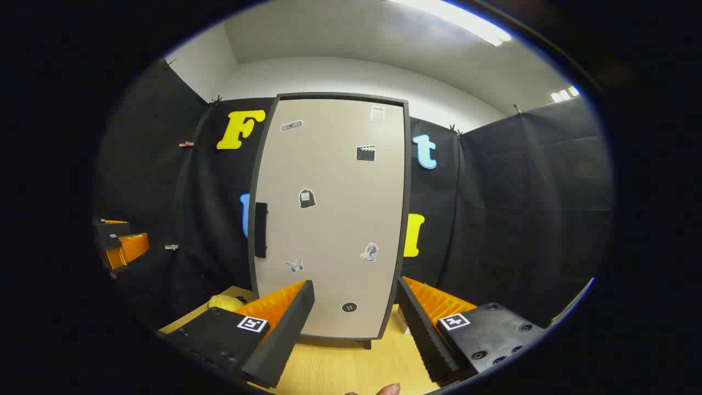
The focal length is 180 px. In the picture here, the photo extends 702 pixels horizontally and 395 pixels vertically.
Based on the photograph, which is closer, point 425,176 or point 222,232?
point 222,232

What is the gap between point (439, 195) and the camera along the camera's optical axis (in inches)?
42.42

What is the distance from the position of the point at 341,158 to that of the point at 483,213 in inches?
37.09

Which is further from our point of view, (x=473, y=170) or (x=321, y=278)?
(x=473, y=170)

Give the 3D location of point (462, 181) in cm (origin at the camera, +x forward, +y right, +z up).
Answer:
(105.5, 76.8, 15.8)

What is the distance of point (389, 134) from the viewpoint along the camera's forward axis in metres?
0.41

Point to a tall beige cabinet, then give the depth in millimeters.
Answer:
(329, 219), 386 millimeters

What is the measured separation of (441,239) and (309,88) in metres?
1.56

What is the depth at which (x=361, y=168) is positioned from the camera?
15.59 inches

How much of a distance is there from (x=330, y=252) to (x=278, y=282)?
166 mm

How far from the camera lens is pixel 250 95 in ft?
2.89

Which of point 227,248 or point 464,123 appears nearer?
point 227,248

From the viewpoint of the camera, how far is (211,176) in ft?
2.60

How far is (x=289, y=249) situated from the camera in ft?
1.23

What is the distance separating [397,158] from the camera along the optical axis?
1.327 ft

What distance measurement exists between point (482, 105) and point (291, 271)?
255.1cm

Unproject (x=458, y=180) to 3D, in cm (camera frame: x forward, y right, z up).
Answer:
(109.9, 75.9, 17.1)

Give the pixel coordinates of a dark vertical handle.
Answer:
(261, 229)

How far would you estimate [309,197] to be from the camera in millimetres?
383
